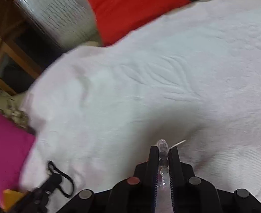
sensor-to-spot at pixel (53,32) distance: 33.6 inches
measured distance the spot at pixel (68,37) to the white embossed towel at (235,73): 39.3 inches
z offset the spot at pixel (68,37) from the spot at pixel (128,81): 23.1 inches
the spot at pixel (52,156) to the spot at pixel (94,182) straight line: 7.9 inches
depth reading for the white embossed towel at (235,73): 6.8 inches
